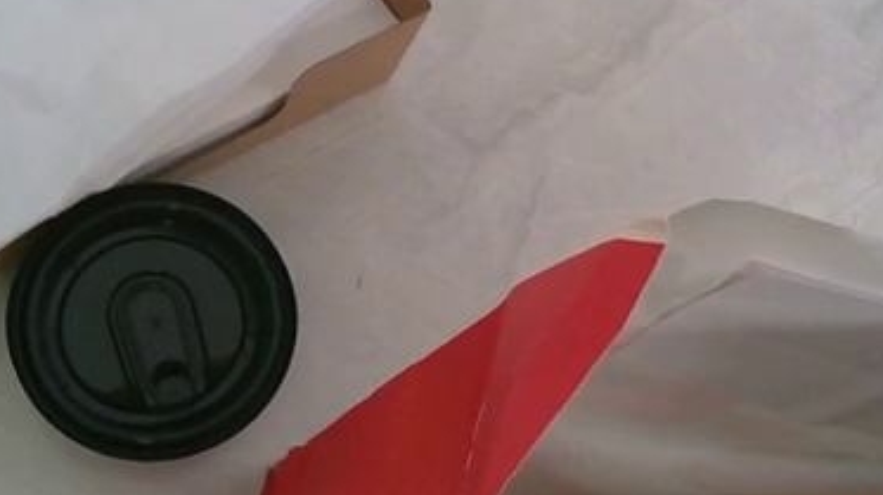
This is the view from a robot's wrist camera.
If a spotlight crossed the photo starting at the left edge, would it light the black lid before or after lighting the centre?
Before.

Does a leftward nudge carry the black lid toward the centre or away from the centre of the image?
Away from the centre.

